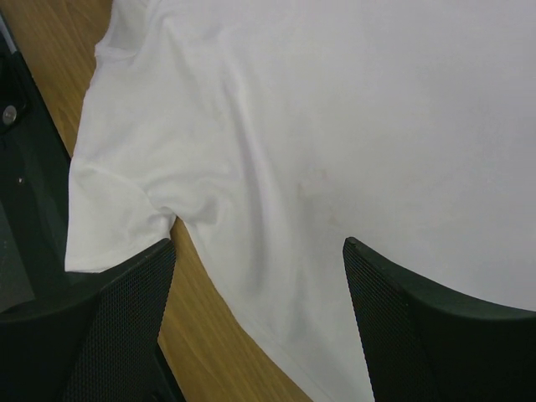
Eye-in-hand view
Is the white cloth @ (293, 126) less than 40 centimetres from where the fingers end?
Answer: Yes
